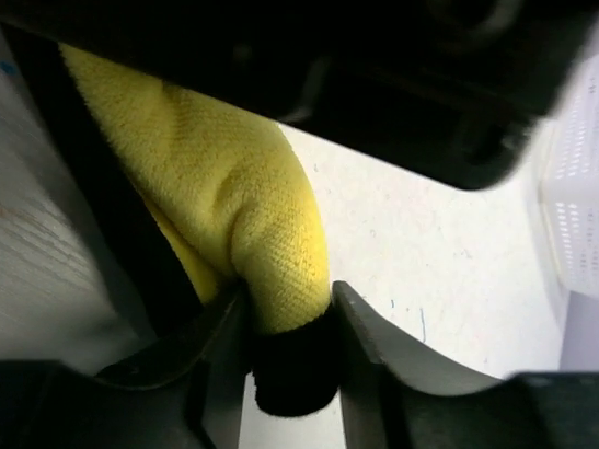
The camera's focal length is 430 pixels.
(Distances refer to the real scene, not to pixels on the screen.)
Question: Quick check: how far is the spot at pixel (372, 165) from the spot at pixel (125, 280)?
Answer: 14.7cm

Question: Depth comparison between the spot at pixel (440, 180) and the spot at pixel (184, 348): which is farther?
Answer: the spot at pixel (184, 348)

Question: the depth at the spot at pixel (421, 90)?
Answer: 3.7cm

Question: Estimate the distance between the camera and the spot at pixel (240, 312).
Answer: 12.0cm

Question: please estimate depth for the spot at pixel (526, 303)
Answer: 46.6cm

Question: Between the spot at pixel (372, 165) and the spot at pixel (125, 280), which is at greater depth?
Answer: the spot at pixel (372, 165)

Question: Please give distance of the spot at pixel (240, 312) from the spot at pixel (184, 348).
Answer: 3.5cm

